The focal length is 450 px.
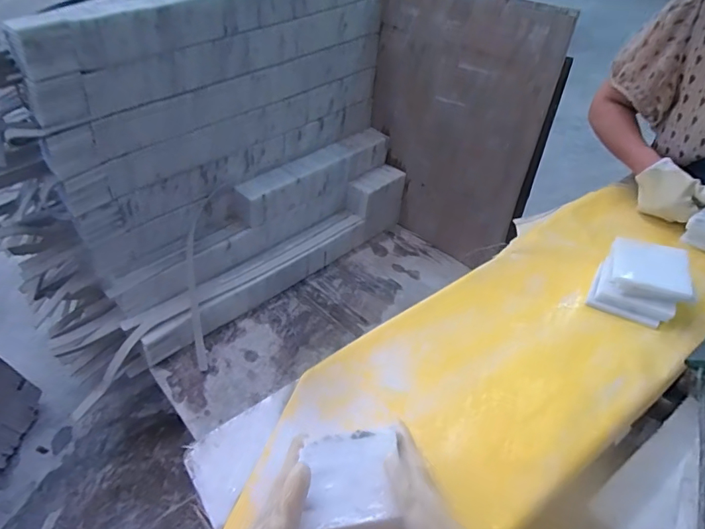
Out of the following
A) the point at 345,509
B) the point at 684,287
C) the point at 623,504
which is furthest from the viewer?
the point at 684,287

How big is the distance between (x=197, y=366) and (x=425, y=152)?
3.350 feet

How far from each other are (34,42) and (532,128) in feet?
3.94

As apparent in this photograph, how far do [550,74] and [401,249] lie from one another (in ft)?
2.46

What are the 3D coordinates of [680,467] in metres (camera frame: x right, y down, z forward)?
(0.425, 0.263, 0.585)

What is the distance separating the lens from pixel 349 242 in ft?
5.39

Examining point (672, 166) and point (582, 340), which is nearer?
point (582, 340)

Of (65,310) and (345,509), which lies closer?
(345,509)

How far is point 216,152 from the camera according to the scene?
138.4cm

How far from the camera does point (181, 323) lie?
1.36m

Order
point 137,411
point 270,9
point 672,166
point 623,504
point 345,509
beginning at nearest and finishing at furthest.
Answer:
point 345,509 → point 623,504 → point 672,166 → point 270,9 → point 137,411

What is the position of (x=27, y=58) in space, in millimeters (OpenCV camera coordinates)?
(-702, -446, 990)

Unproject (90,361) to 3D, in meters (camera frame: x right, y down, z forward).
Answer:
(-0.794, 0.294, 1.388)

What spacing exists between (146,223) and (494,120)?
1.08 meters

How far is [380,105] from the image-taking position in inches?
65.03

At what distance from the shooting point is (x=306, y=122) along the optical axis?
153.9cm

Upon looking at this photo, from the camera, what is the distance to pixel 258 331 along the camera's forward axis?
141.5 centimetres

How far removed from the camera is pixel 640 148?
0.85m

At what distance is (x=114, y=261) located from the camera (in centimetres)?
135.2

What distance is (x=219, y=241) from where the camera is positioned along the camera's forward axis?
4.696ft

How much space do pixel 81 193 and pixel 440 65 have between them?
110.1 centimetres

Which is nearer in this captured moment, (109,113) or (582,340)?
(582,340)

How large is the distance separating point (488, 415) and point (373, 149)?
1225mm
